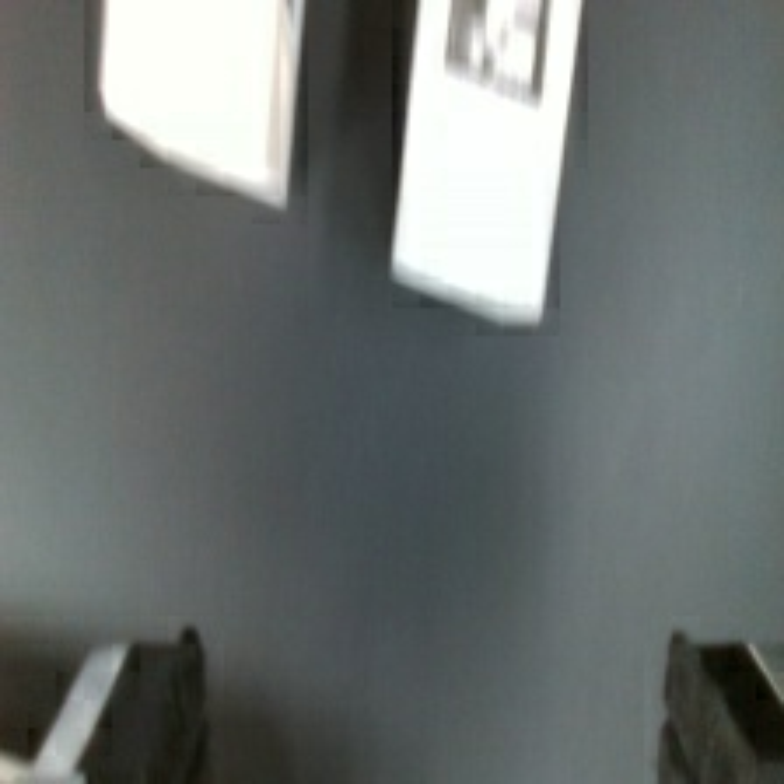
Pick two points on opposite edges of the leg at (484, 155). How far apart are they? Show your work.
Physical size ≈ 3.0 cm
Edges: (404, 145), (560, 165)
Size in the image = √((560 - 404)² + (165 - 145)²) = 157 px
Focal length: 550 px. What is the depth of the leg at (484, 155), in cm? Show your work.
Depth = focal length · physical size / size in the image = 550 · 3.0 / 157 = 10.5 cm
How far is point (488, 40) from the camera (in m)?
0.10
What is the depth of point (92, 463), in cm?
13.6
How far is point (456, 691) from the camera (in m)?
0.15
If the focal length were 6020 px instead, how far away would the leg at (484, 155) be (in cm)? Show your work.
Depth = focal length · physical size / size in the image = 6020 · 3.0 / 157 = 115.0 cm
